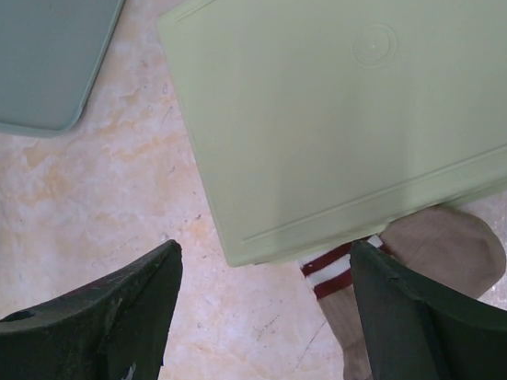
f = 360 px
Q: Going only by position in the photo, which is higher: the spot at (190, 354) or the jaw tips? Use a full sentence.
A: In the photo, the jaw tips appear higher than the spot at (190, 354).
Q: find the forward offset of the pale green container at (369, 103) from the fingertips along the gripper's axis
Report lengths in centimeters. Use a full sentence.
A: The forward offset of the pale green container at (369, 103) from the gripper's fingertips along the gripper's axis is 9.4 centimeters.
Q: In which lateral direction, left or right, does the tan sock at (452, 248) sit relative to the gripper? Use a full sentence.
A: Relative to the gripper, the tan sock at (452, 248) is on the right.
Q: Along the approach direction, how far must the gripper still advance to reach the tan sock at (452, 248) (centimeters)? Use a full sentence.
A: Along the gripper's pointing direction, the tan sock at (452, 248) lies ahead of the fingertips by 6.0 centimeters.
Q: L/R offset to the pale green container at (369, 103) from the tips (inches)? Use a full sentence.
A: The lateral offset of the pale green container at (369, 103) from the gripper fingertips is 2.3 inches right.
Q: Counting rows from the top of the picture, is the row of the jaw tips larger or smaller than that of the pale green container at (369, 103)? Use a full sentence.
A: The row number is larger for the jaw tips.
